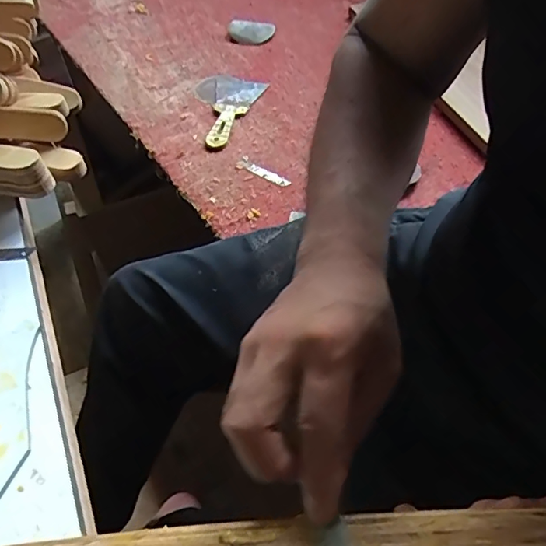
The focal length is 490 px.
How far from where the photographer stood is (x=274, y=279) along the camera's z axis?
488 millimetres

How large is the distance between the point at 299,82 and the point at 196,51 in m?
0.240

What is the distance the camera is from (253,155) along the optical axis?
31.52 inches

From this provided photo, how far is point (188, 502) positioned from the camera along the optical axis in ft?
2.492

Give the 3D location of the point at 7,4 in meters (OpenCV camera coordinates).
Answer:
(-0.363, -0.367, 0.675)

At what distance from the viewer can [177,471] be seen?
117.9cm

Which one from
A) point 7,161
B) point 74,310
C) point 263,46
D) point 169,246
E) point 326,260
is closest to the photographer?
point 326,260

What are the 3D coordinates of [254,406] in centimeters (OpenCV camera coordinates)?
(-0.9, 6.2, 23.0)

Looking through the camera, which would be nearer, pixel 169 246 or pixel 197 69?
pixel 197 69

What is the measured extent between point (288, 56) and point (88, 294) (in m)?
0.848

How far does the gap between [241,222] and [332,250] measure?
424 mm

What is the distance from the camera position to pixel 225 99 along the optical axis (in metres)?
0.889

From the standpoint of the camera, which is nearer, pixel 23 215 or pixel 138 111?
pixel 23 215

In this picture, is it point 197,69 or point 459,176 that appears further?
point 197,69

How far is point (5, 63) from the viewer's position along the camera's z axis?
64.2 centimetres

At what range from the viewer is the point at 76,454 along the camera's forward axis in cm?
50.1

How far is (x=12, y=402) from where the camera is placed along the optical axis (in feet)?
1.549

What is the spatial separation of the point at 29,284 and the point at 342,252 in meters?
0.419

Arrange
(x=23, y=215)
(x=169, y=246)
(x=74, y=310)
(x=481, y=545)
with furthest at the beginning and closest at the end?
(x=74, y=310)
(x=169, y=246)
(x=23, y=215)
(x=481, y=545)

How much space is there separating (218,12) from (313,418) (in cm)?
111.5

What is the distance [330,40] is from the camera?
3.407 feet

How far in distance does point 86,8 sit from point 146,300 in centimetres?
92.2

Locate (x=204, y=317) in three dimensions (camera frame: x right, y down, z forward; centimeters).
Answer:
(-6.8, 4.5, 49.2)
